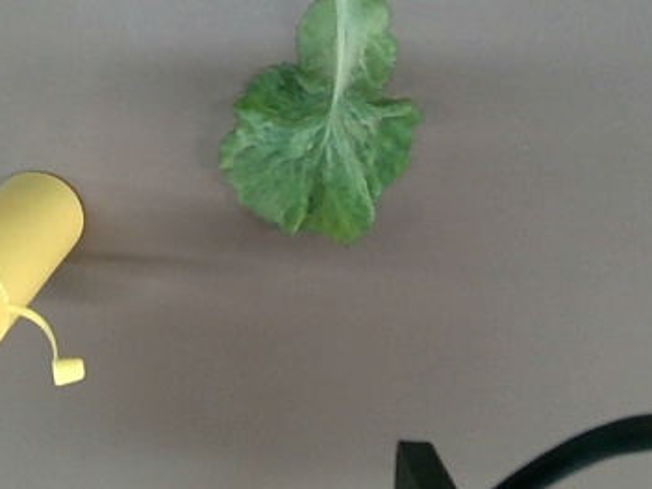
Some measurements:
<question>Estimate how far the surface at [499, 384] lies from the surface at [176, 328] in the physical scene.</question>
<answer>0.234 m</answer>
<question>Now find how far the surface at [91, 252] is from the surface at [510, 306].</question>
<answer>0.292 m</answer>
<question>The surface at [91, 252] — depth?</question>
<answer>0.488 m</answer>
